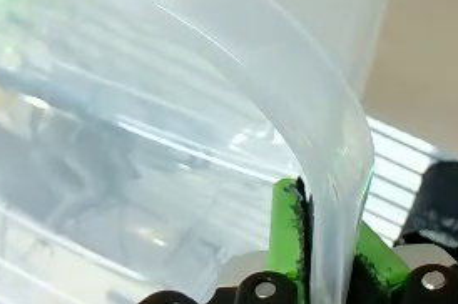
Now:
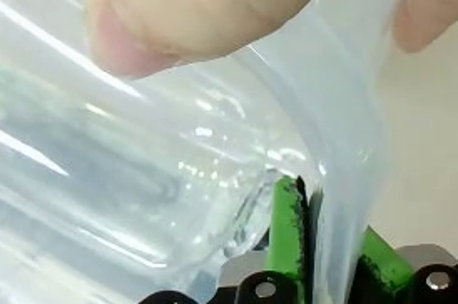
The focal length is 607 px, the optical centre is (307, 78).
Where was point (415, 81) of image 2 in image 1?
out of view
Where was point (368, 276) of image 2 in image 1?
on the gripper
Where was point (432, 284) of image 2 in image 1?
on the gripper
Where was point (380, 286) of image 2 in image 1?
on the gripper
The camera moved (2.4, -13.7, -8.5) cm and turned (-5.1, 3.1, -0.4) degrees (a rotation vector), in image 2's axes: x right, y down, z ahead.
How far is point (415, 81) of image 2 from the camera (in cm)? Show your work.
Same point in image 1: out of view, so can't triangulate
Depth ≈ 36.0 cm
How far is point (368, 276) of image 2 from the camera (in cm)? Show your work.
Same point in image 1: it moves with the camera, so can't triangulate
Depth ≈ 11.9 cm
